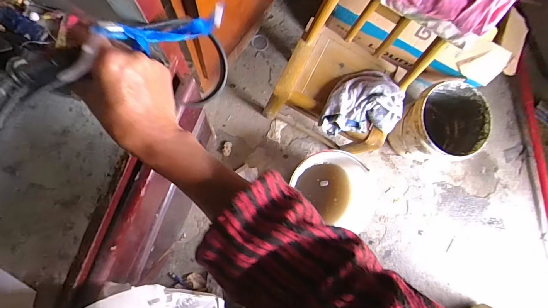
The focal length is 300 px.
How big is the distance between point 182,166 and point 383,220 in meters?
1.048

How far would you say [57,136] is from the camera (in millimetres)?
364

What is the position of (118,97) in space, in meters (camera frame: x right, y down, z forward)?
(-0.127, -0.047, 0.243)

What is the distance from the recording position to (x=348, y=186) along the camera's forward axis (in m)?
1.035

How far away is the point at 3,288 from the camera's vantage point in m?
0.329

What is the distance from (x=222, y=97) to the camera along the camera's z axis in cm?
116.3

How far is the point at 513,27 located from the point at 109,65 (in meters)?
1.174

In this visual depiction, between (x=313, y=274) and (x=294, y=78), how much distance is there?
0.710 metres

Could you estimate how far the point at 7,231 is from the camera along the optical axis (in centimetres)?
34.6

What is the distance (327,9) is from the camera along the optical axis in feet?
2.546

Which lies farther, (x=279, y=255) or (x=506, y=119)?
(x=506, y=119)

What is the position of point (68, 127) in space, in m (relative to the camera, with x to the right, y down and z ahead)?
(-0.253, -0.032, 0.366)

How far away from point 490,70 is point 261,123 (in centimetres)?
77.8

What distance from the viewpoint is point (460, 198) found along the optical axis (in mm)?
1167

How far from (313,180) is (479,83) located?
0.626 meters

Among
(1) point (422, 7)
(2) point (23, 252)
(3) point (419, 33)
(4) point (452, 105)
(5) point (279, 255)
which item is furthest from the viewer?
(4) point (452, 105)

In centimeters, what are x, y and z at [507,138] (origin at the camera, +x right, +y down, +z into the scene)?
(91.7, -6.1, 116.6)

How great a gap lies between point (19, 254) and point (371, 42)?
102.1 centimetres

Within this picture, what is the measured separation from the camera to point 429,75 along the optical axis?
106.0cm

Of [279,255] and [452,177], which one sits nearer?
[279,255]

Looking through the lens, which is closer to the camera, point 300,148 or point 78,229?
point 78,229

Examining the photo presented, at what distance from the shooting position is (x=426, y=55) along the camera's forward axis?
30.53 inches

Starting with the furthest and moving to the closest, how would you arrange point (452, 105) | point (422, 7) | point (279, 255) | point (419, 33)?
point (452, 105)
point (419, 33)
point (422, 7)
point (279, 255)
